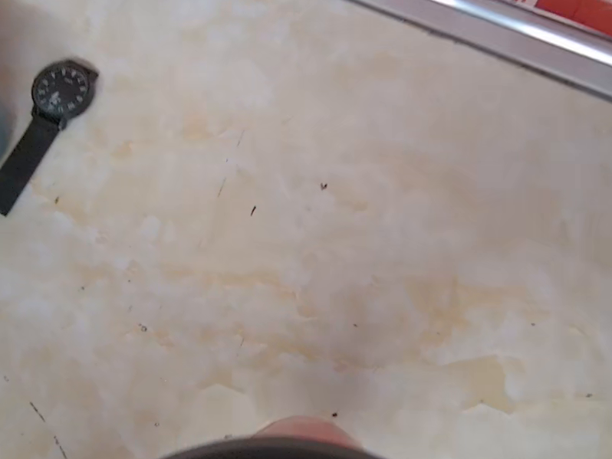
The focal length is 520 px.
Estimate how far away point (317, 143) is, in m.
0.34
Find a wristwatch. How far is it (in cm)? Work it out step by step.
Position in the image: (64, 83)
Edges: (6, 214), (75, 61)
Size in pixels = √((75 - 6)² + (214 - 61)²) = 168 px
Real size ≈ 10.8 cm
Distance from the camera = focal length × real size / size in pixels = 520 × 10.8 / 168 = 33.4 cm
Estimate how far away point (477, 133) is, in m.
0.34
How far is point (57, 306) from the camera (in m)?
0.31
